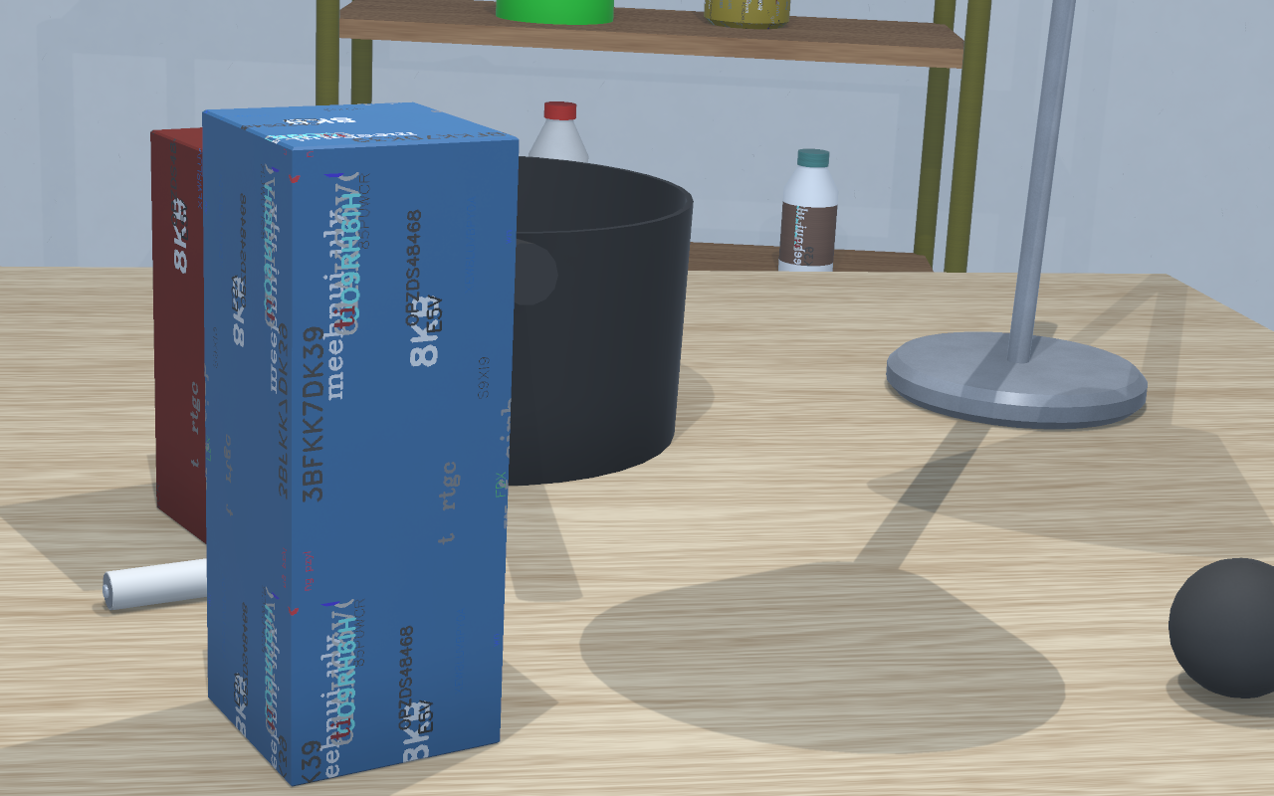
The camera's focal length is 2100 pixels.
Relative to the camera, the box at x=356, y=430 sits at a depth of 62.4 cm.
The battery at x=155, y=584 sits 77.4 cm from the camera.
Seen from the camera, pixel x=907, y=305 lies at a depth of 130.6 cm.
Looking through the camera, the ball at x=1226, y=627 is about 72.1 cm away.
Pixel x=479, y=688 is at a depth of 67.1 cm.
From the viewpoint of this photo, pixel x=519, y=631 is 77.3 cm away.
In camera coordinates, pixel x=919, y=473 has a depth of 97.9 cm.
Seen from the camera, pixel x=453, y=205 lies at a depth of 62.1 cm.
